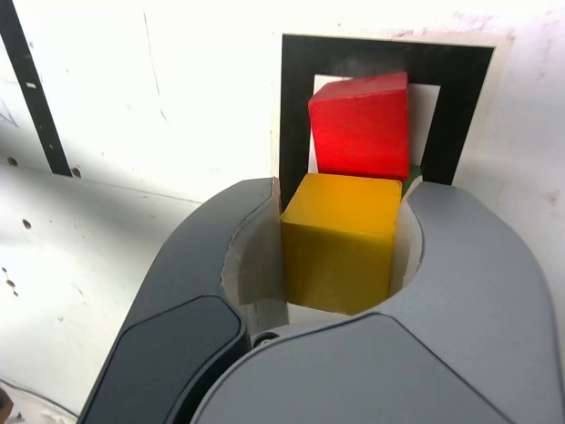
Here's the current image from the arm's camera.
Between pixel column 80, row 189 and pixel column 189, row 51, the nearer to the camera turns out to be pixel column 189, row 51.
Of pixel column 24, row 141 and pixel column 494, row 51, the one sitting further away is pixel column 24, row 141.
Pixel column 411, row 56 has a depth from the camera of 16.7 centimeters.
